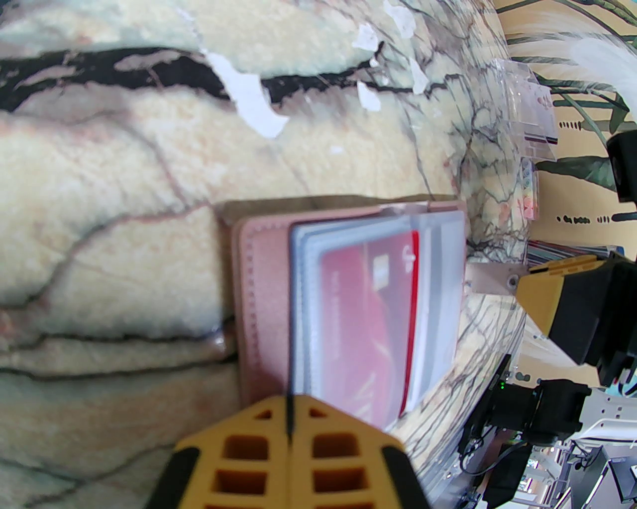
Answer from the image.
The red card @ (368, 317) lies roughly 41 mm from the fingertips.
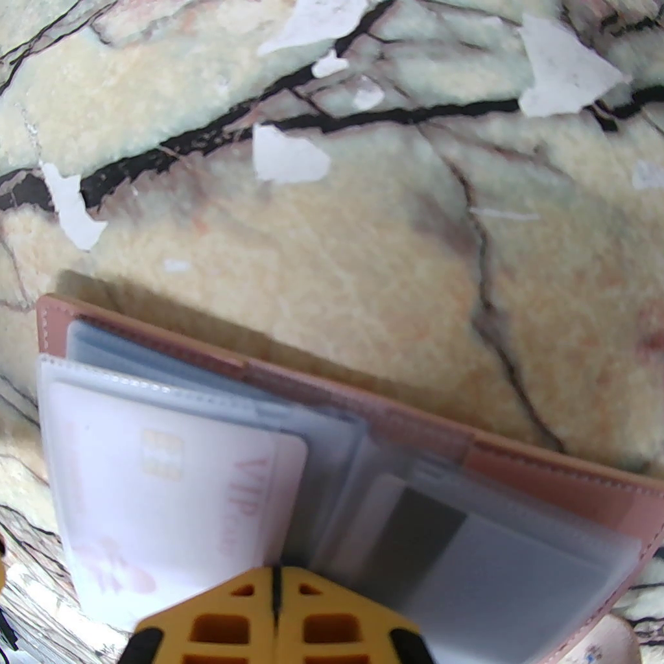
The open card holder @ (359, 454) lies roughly 33 mm from the fingertips.
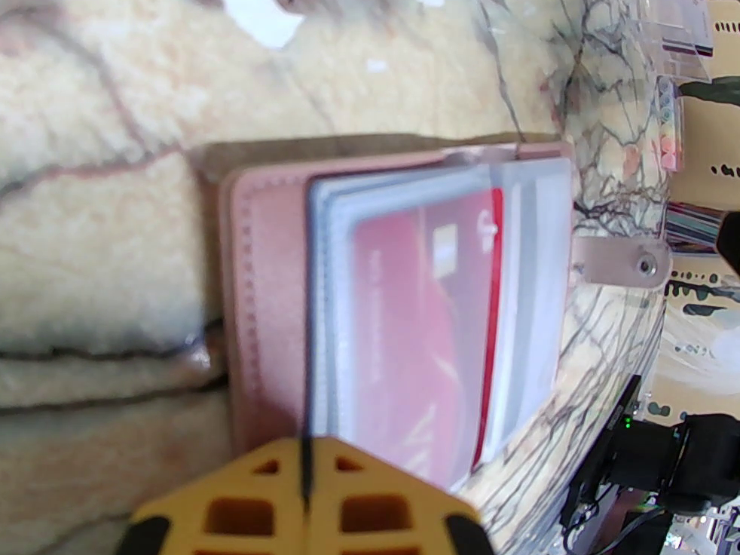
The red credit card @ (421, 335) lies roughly 38 mm from the fingertips.
